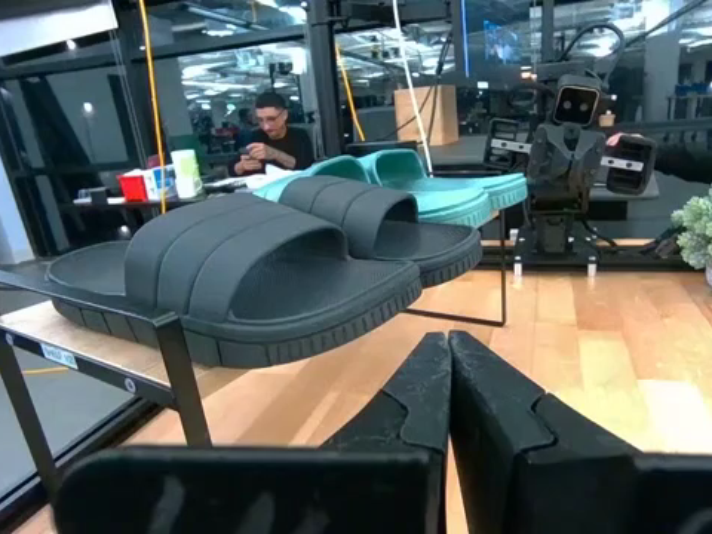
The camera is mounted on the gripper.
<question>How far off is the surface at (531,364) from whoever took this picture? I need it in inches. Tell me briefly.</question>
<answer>Looks like 18.3 in.</answer>
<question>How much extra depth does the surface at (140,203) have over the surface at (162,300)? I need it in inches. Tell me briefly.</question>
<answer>It's 91.8 in farther away.</answer>
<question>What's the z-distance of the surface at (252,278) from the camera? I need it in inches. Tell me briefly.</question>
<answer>Depth: 8.8 in.</answer>
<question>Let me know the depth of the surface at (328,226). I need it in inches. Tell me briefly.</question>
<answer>The camera is 9.8 in from the surface at (328,226).</answer>
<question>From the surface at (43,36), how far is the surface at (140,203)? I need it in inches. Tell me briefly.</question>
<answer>About 100.6 in, straight-line.</answer>
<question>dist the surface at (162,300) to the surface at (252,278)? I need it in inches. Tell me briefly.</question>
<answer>1.6 in</answer>
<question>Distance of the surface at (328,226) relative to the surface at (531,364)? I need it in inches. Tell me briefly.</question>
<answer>Roughly 12.1 in.</answer>
